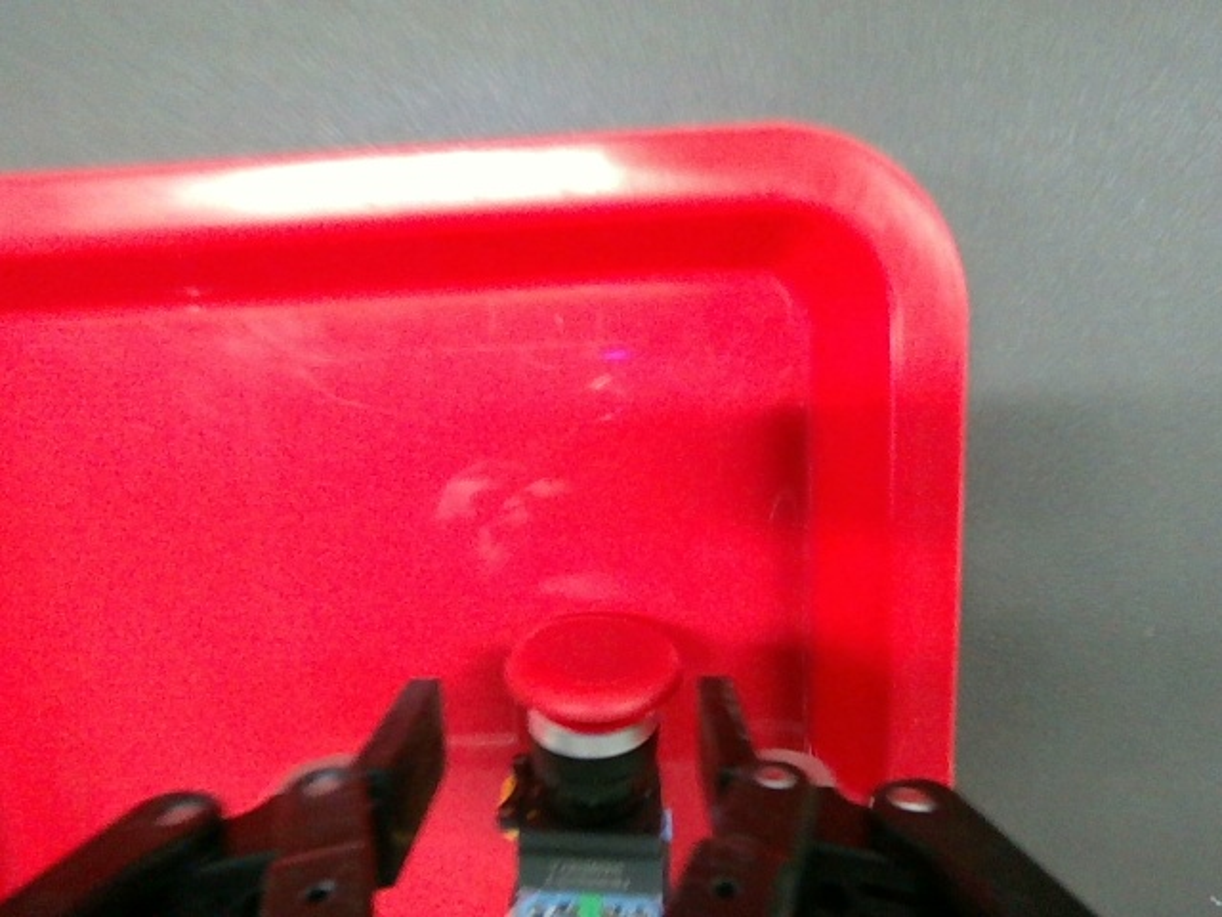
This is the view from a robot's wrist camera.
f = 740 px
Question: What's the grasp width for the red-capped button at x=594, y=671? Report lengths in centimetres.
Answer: The width across the red-capped button at x=594, y=671 works out to 3.8 cm.

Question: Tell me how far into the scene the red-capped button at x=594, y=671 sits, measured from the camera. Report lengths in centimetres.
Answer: The range from the camera to the red-capped button at x=594, y=671 is 15.6 cm.

